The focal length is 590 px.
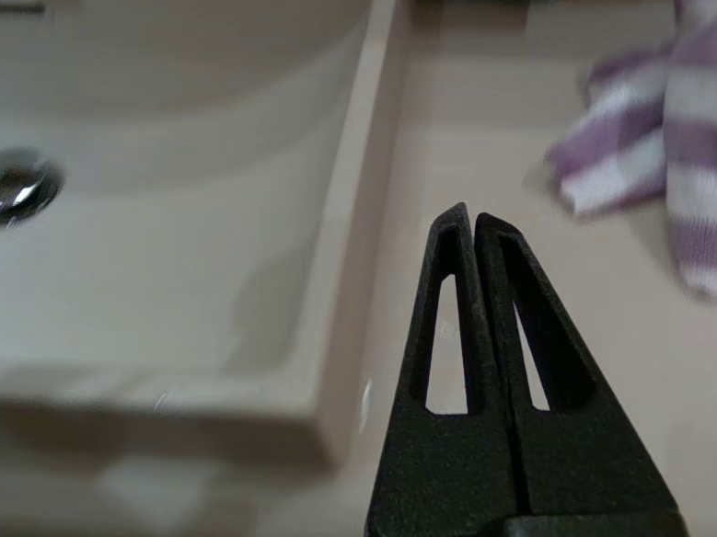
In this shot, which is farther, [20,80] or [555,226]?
[20,80]

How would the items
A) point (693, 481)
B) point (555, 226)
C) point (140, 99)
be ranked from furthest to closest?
point (140, 99)
point (555, 226)
point (693, 481)

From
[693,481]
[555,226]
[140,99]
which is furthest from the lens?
[140,99]

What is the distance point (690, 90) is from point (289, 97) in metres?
0.27

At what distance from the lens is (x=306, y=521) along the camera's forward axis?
257 mm

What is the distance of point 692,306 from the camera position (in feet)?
0.95

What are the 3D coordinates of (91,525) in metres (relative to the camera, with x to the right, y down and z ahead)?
(-0.114, 0.111, 0.276)

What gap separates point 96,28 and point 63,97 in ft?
0.22

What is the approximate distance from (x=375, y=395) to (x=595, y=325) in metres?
0.12

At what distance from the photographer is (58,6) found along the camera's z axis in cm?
45.0

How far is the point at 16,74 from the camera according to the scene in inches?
19.25

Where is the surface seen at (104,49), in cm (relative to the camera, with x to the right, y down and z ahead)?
(-18.6, -16.3, 46.0)

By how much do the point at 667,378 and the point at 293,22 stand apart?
0.33m

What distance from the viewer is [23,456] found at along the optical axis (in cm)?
29.9

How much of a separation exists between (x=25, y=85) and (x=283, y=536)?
41.5 centimetres

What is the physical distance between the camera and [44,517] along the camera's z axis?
0.925 ft

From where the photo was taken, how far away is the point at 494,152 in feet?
1.23

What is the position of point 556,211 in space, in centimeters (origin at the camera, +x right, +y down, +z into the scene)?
(11.7, -3.4, 33.9)

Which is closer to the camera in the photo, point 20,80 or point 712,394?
point 712,394

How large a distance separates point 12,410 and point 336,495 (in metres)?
0.14

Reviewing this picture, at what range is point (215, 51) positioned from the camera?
0.44 m

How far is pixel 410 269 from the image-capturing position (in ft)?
1.07

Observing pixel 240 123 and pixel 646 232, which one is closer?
pixel 646 232
